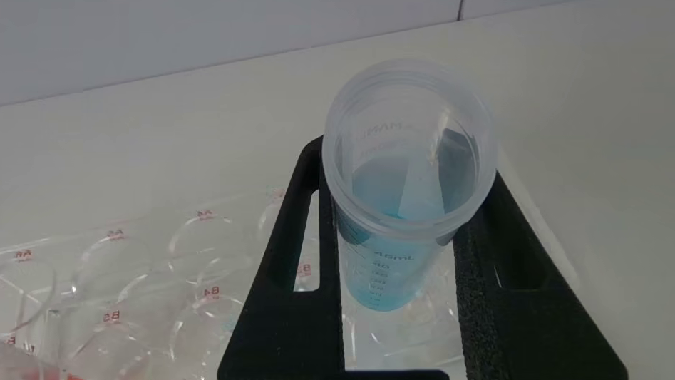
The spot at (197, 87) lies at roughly 13.6 inches from the camera.
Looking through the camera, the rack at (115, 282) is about 10.3 inches away.
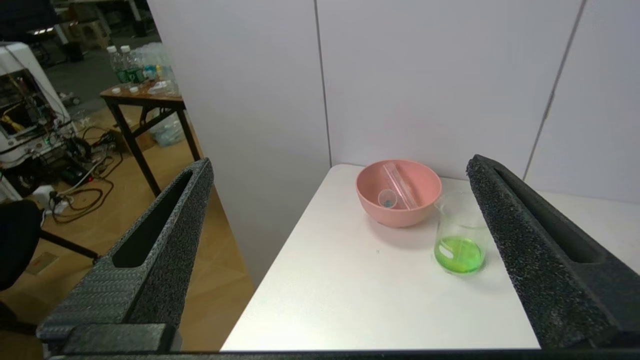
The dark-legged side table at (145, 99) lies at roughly 68.5 inches from the camera.
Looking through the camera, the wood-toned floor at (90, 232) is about 75.2 inches away.
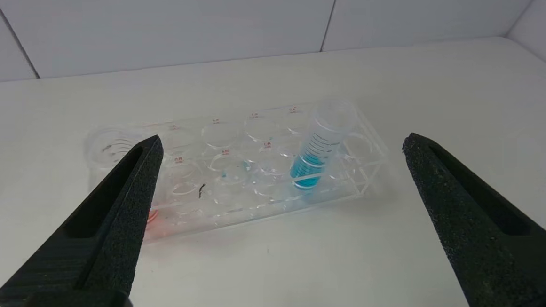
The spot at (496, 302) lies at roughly 2.9 inches from the camera.
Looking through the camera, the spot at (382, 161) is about 14.5 inches away.
